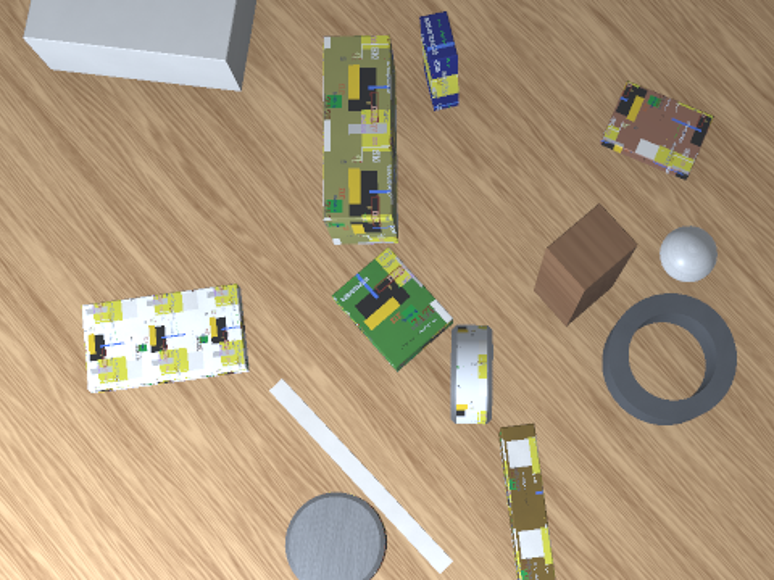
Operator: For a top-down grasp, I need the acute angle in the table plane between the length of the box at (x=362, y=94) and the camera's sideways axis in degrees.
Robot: 89
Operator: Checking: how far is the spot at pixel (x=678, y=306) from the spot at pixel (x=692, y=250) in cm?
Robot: 5.2
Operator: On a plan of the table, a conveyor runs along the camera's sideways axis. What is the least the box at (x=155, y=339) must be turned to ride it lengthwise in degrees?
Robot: 7
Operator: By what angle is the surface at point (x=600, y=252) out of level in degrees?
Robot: 0
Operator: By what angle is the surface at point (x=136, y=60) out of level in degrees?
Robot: 90
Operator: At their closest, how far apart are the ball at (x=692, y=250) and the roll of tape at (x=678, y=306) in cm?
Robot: 1.8
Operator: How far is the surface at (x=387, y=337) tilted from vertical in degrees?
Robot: 90
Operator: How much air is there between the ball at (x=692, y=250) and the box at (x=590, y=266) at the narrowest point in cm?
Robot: 4.5
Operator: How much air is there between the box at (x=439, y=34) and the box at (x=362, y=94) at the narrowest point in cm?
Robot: 2.7
